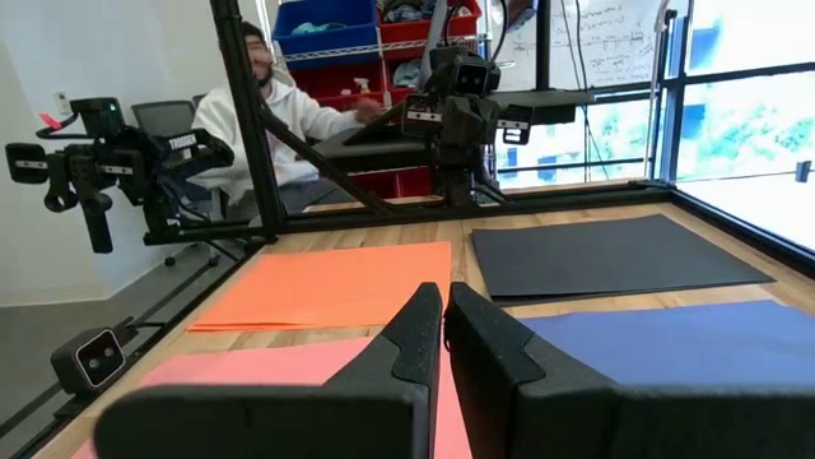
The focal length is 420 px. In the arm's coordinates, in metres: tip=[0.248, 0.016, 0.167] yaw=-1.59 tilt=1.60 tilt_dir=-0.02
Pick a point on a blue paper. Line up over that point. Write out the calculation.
Blue paper: pixel (734, 343)
Spot straight below the gripper: below the image
Gap right in the image: about 0.256 m
Gap up in the image: about 0.209 m
Image right, in the arm's axes = (cos(yaw), sin(yaw)) = (cos(-1.59), sin(-1.59)) = (-0.019, -1.000)
Image up, in the arm's axes = (-sin(yaw), cos(yaw)) = (1.000, -0.019)
Move = gap right * image right + gap up * image up = 0.256 * (-0.019, -1.000) + 0.209 * (1.000, -0.019) = (0.204, -0.260) m
Goal = tip + move = (0.248, 0.016) + (0.204, -0.260) = (0.452, -0.244) m
Length of the move = sqrt(0.204^2 + (-0.260)^2) = 0.330 m
Lined up to begin with (within 0.02 m)? 0.330 >= 0.02, so no
